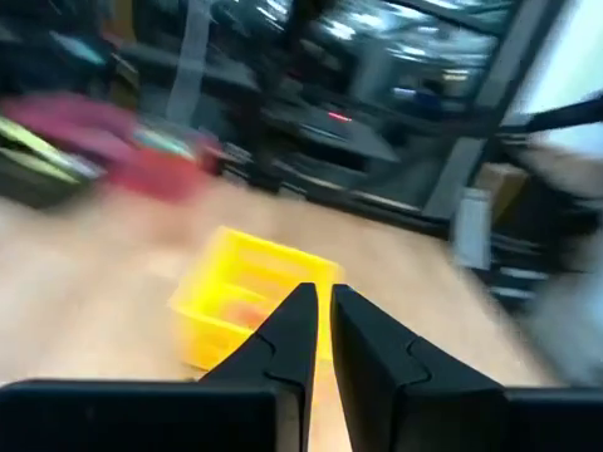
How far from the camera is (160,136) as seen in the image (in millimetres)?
541

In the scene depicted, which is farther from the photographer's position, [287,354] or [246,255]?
[246,255]

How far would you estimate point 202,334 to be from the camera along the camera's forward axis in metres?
0.29

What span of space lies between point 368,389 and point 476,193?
76.1 centimetres

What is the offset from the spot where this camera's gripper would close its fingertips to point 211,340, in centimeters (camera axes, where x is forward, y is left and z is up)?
(18.1, 7.0, -6.3)

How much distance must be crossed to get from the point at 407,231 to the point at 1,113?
2.214 ft

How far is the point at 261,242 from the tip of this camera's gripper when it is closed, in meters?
0.31

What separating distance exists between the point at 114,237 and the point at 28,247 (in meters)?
0.09

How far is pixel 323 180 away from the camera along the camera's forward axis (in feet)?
2.67

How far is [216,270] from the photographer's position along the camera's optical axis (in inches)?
14.01

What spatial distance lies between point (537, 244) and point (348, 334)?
0.93 metres

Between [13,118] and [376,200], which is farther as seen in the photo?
[376,200]

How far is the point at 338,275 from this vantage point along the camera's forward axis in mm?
527

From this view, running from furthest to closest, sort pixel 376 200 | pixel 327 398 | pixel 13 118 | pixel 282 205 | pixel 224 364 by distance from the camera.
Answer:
pixel 376 200
pixel 282 205
pixel 13 118
pixel 327 398
pixel 224 364

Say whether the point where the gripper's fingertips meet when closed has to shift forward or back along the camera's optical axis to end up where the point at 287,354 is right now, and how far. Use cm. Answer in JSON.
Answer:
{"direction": "back", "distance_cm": 4.4}

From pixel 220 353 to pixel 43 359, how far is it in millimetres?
123

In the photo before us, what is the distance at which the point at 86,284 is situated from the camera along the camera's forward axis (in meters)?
0.36

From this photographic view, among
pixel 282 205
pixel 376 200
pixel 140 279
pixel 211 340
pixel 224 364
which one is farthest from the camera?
pixel 376 200

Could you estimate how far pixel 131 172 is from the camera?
0.56 meters

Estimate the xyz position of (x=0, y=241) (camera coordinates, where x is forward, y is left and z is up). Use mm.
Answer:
(377, 292, -15)

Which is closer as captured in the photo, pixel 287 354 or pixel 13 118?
pixel 287 354

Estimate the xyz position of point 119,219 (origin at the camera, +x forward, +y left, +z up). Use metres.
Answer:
(0.490, 0.224, 0.008)

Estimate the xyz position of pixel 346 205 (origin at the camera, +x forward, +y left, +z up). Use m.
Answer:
(0.777, -0.083, 0.039)

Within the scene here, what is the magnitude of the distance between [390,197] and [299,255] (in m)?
0.46

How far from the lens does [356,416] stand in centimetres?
7.9

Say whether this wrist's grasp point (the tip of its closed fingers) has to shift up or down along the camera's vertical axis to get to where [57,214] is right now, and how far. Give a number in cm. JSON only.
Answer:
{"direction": "up", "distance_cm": 3.4}

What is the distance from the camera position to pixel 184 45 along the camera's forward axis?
39.81 inches
